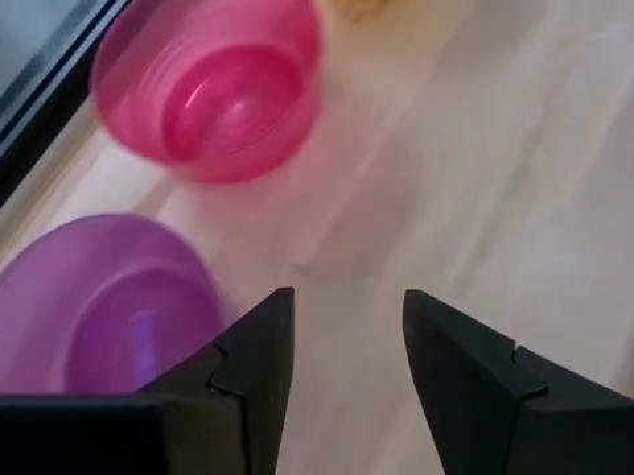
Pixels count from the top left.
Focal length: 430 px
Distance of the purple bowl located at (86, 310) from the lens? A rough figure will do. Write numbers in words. Twenty-three centimetres
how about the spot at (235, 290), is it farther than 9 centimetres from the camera Yes
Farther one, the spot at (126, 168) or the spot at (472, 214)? The spot at (126, 168)
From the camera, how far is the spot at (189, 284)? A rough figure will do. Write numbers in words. Twenty-three centimetres
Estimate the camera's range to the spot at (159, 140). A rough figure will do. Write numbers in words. Twenty-five centimetres
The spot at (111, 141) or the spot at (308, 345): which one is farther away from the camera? The spot at (111, 141)
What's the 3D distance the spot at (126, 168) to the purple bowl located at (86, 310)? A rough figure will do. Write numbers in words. Nine centimetres
